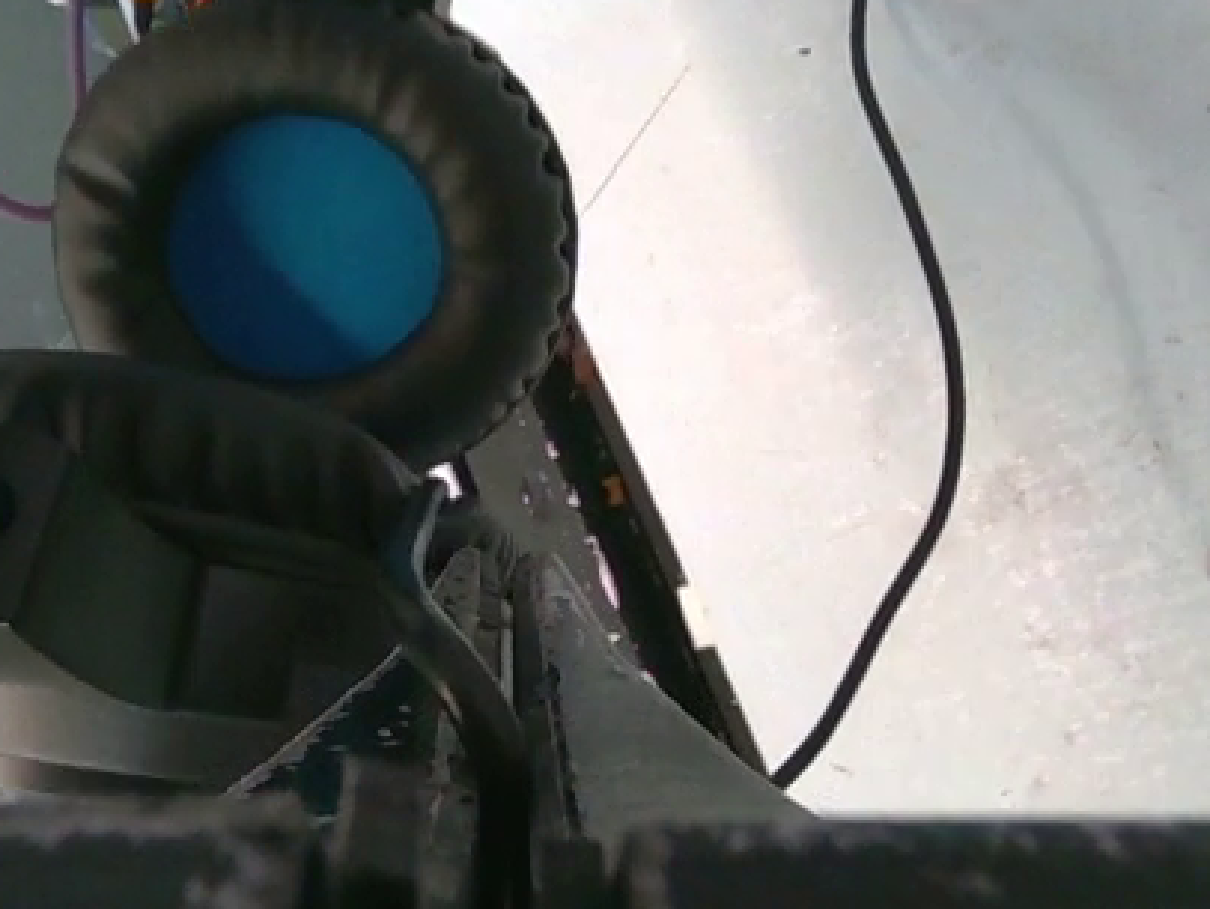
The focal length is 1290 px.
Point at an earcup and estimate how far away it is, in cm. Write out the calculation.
Location: (403, 93)
Edges: (80, 116), (570, 293)
Size in pixels = √((570 - 80)² + (293 - 116)²) = 521 px
True size ≈ 9.7 cm
Depth = focal length × true size / size in pixels = 1290 × 9.7 / 521 = 24.0 cm
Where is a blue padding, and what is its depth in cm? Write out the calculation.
Location: (305, 233)
Edges: (168, 248), (442, 248)
Size in pixels = 442 - 168 = 274 px
True size ≈ 5.4 cm
Depth = focal length × true size / size in pixels = 1290 × 5.4 / 274 = 25.4 cm
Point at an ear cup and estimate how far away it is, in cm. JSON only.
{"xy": [201, 445], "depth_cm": 16.2}
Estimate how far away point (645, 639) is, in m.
0.42
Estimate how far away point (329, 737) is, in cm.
8.9
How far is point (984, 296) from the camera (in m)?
0.33
